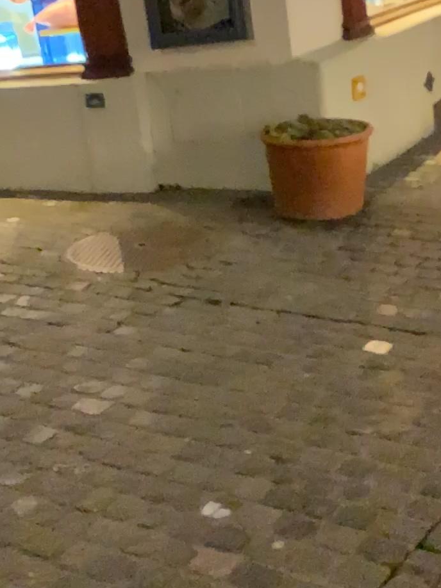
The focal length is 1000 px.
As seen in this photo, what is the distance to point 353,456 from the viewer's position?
8.79 feet

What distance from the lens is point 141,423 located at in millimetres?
2934

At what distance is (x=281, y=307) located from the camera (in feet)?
12.1

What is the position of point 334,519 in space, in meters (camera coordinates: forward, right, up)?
(2.41, 0.27, -0.54)

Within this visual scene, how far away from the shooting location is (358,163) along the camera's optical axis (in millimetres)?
4690

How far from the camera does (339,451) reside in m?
2.71

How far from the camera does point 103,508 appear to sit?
2.52m

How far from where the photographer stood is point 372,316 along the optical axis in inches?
139

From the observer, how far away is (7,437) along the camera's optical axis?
2928 millimetres

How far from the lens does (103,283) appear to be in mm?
4121
